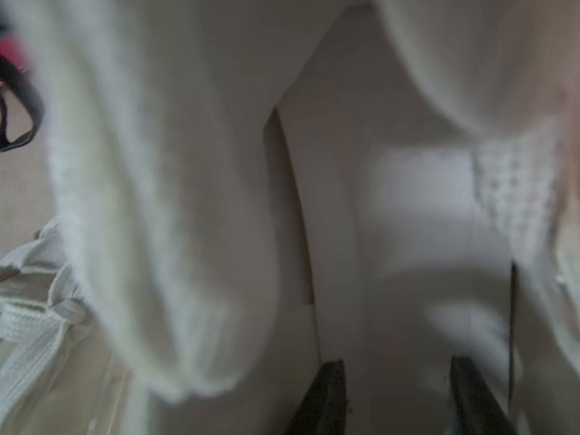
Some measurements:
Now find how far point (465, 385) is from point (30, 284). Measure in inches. 8.2 inches.
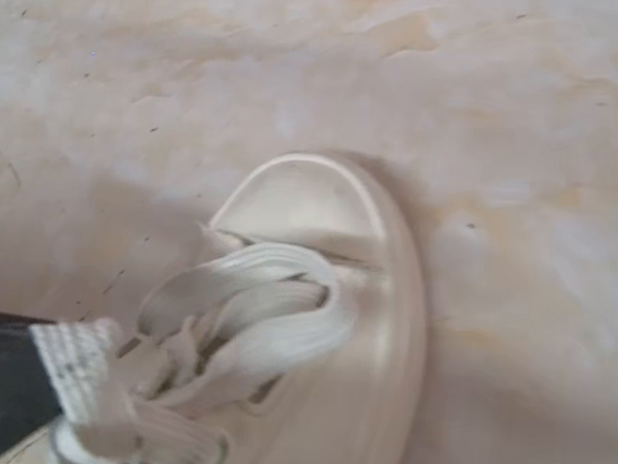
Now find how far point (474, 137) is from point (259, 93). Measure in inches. 4.6 inches.
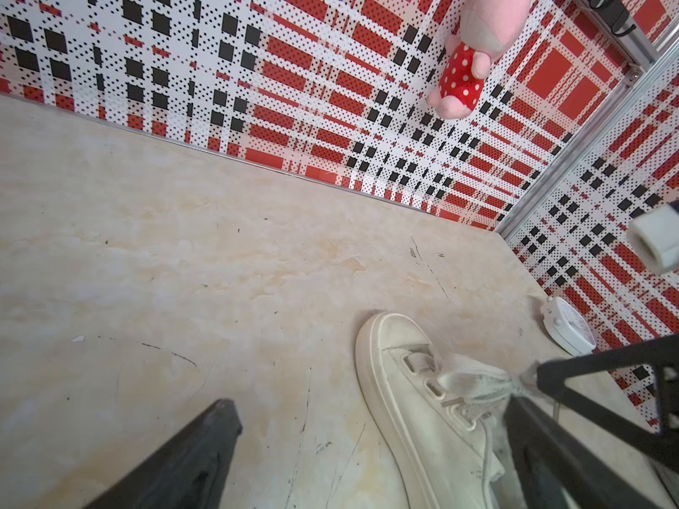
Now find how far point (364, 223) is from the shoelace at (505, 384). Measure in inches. 14.2 inches.
